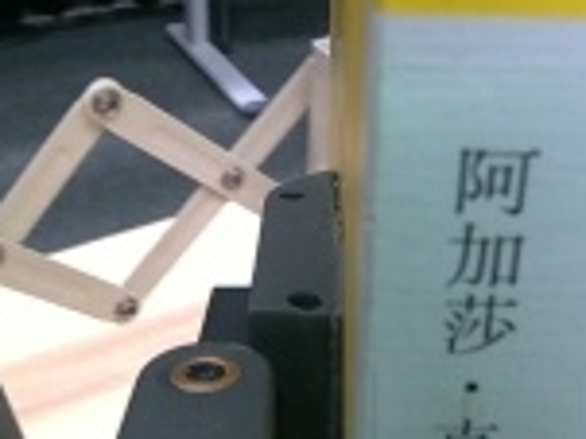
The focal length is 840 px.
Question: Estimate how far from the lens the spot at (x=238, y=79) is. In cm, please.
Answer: 198.1 cm

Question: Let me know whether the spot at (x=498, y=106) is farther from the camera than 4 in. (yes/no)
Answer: no

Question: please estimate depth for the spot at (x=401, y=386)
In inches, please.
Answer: 2.3 in

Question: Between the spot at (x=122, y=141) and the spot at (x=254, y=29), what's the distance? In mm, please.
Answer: 702 mm

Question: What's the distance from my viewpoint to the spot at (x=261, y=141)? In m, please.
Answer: 0.299 m

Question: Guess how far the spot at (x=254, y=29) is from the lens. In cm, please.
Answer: 234.3 cm

